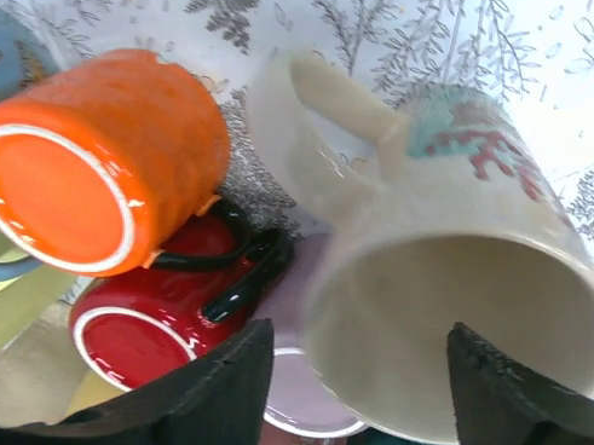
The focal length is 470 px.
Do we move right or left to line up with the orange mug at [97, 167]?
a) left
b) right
a

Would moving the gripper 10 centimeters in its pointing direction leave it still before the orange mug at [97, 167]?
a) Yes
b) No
b

